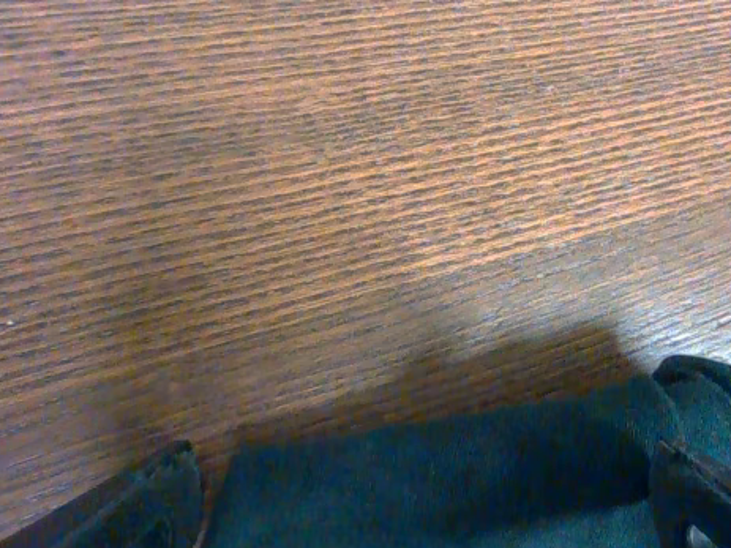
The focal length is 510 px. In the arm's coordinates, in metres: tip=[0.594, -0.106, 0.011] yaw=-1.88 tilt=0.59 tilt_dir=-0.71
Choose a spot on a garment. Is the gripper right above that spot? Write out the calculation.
Garment: at (506, 488)
Where the gripper would land: (413, 457)
Offset right in the picture ≈ 0.018 m
Offset up in the picture ≈ -0.007 m
Picture right, in the arm's axes = (cos(yaw), sin(yaw)) = (cos(-1.88), sin(-1.88)) = (-0.304, -0.953)
Picture up, in the arm's axes = (-sin(yaw), cos(yaw)) = (0.953, -0.304)
Move = offset right · picture right + offset up · picture up = 0.018 · (-0.304, -0.953) + (-0.007) · (0.953, -0.304) = (-0.012, -0.015) m
Target = tip + move = (0.594, -0.106) + (-0.012, -0.015) = (0.582, -0.121) m
Distance to move = √((-0.012)² + (-0.015)²) = 0.019 m
Lined up (within 0.02 m)? 0.019 < 0.02, so yes
